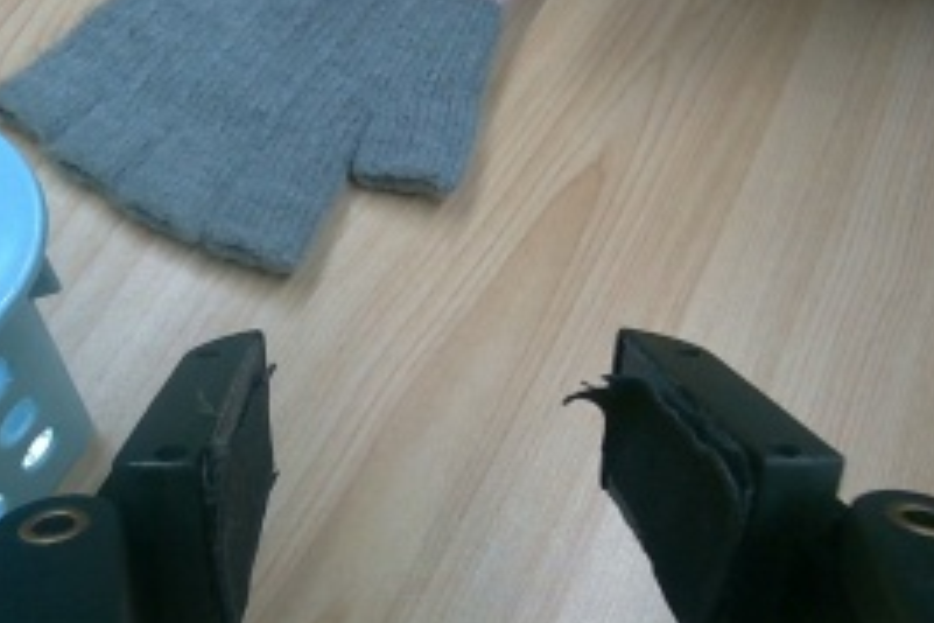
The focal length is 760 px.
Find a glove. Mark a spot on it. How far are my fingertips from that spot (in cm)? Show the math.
Where the fingertips would meet: pixel (456, 419), depth ≈ 11.2 cm
Glove: pixel (222, 96), depth ≈ 19.9 cm
Forward = object depth - fingertip depth = 19.9 - 11.2 = 8.7 cm
Right of the fingertips ≈ -5.4 cm
Down from the fingertips ≈ -8.4 cm
Total distance = √(forward² + right² + down²) = √(8.7² + (-5.4)² + (-8.4)²) = 13.2 cm
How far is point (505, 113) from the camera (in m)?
0.218
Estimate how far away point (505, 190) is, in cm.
20.8
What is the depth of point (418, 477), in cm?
17.3
